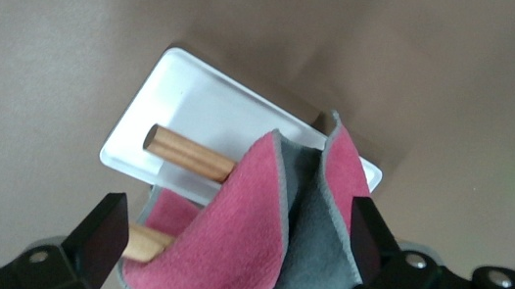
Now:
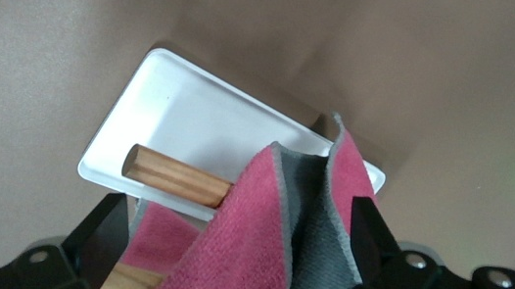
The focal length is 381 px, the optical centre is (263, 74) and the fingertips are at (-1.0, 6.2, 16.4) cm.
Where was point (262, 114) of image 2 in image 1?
[267, 110]
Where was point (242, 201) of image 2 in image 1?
[245, 176]
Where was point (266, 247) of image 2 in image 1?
[266, 218]
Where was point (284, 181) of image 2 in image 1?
[283, 163]
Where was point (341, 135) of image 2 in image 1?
[337, 129]
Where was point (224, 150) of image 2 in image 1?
[231, 142]
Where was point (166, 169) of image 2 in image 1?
[180, 146]
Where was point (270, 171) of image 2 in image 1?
[270, 153]
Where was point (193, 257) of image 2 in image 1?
[201, 221]
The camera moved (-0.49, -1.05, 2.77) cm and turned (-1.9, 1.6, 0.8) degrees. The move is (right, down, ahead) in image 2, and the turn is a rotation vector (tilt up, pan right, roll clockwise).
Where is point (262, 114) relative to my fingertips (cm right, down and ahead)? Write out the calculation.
Match in image 1: (267, 110)
Lens distortion: small
Corrected for the turn = (267, 110) rotated by (1.9, -1.6, -0.8) degrees = (257, 97)
Parallax in y = 97 - 114 = -17 px
Pixels from centre = 97 - 74 = 23 px
Depth = (focal length * move down - pixels from centre * move ahead) / parallax = (381 * (-1.05) - 23 * 2.77) / (-17) = (-400.05 - 63.71) / (-17) = -463.76 / (-17) = 27.3 cm
Right of the camera = (x - centre x) * depth / focal length = (262 - 263) * 27.3 / 381 = -0.1 cm
Down from the camera = (y - centre y) * depth / focal length = (114 - 74) * 27.3 / 381 = 2.9 cm
From the fingertips = (right, down, depth) - fingertips = (-0.1, 2.9, 27.3) - (-1.0, 6.2, 16.4) = (0.9, -3.3, 10.9) cm
Between the fingers? no
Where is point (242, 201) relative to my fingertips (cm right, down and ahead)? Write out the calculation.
Match in image 1: (245, 176)
Lens distortion: small
Corrected for the turn = (245, 176) rotated by (1.9, -1.6, -0.8) degrees = (236, 163)
Parallax in y = 163 - 201 = -38 px
Pixels from centre = 163 - 74 = 89 px
Depth = (focal length * move down - pixels from centre * move ahead) / parallax = (381 * (-1.05) - 89 * 2.77) / (-38) = (-400.05 - 246.53) / (-38) = -646.58 / (-38) = 17.0 cm
Right of the camera = (x - centre x) * depth / focal length = (242 - 263) * 17.0 / 381 = -0.9 cm
Down from the camera = (y - centre y) * depth / focal length = (201 - 74) * 17.0 / 381 = 5.7 cm
From the fingertips = (right, down, depth) - fingertips = (-0.9, 5.7, 17.0) - (-1.0, 6.2, 16.4) = (0.1, -0.5, 0.6) cm
Between the fingers? maybe
